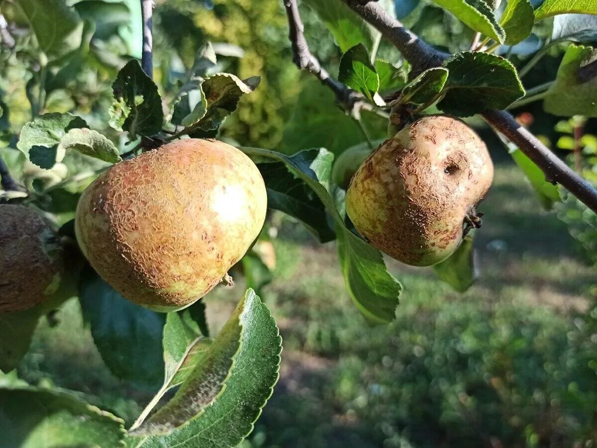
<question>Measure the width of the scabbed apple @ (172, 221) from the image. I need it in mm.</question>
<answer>approx. 61mm</answer>
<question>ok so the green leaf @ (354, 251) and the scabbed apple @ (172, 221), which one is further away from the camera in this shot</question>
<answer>the green leaf</answer>
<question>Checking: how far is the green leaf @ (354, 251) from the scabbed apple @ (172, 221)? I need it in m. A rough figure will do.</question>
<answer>approx. 0.08m</answer>
